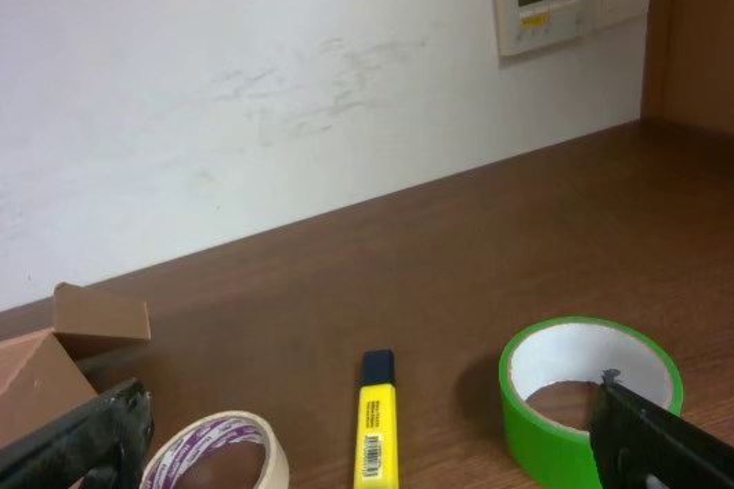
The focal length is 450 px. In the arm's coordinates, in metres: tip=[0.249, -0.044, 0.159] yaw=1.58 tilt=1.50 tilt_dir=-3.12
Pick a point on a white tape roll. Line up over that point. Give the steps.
White tape roll: pixel (230, 427)
Where the gripper would land: below the image
Error right in the image ≈ -0.138 m
Error up in the image ≈ 0.139 m
Image right, in the arm's axes = (cos(yaw), sin(yaw)) = (cos(1.58), sin(1.58)) = (-0.009, 1.000)
Image up, in the arm's axes = (-sin(yaw), cos(yaw)) = (-1.000, -0.009)
Move = error right · image right + error up · image up = -0.138 · (-0.009, 1.000) + 0.139 · (-1.000, -0.009) = (-0.138, -0.139) m
Target = tip + move = (0.249, -0.044) + (-0.138, -0.139) = (0.111, -0.183) m
Length of the move = √((-0.138)² + (-0.139)²) = 0.196 m
Lined up before the move (within 0.02 m)? 0.196 ≥ 0.02, so no
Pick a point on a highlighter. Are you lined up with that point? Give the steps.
Highlighter: pixel (378, 408)
Where the gripper would land: below the image
Error right in the image ≈ -0.034 m
Error up in the image ≈ 0.136 m
Image right, in the arm's axes = (cos(yaw), sin(yaw)) = (cos(1.58), sin(1.58)) = (-0.009, 1.000)
Image up, in the arm's axes = (-sin(yaw), cos(yaw)) = (-1.000, -0.009)
Move = error right · image right + error up · image up = -0.034 · (-0.009, 1.000) + 0.136 · (-1.000, -0.009) = (-0.136, -0.035) m
Target = tip + move = (0.249, -0.044) + (-0.136, -0.035) = (0.113, -0.079) m
Length of the move = √((-0.136)² + (-0.035)²) = 0.140 m
Lined up (within 0.02 m)? 0.140 ≥ 0.02, so no
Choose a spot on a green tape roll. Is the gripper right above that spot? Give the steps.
Green tape roll: pixel (567, 348)
Where the gripper would land: below the image
Error right in the image ≈ 0.091 m
Error up in the image ≈ 0.146 m
Image right, in the arm's axes = (cos(yaw), sin(yaw)) = (cos(1.58), sin(1.58)) = (-0.009, 1.000)
Image up, in the arm's axes = (-sin(yaw), cos(yaw)) = (-1.000, -0.009)
Move = error right · image right + error up · image up = 0.091 · (-0.009, 1.000) + 0.146 · (-1.000, -0.009) = (-0.147, 0.090) m
Target = tip + move = (0.249, -0.044) + (-0.147, 0.090) = (0.102, 0.046) m
Length of the move = √((-0.147)² + 0.090²) = 0.172 m
Lined up (within 0.02 m)? 0.172 ≥ 0.02, so no
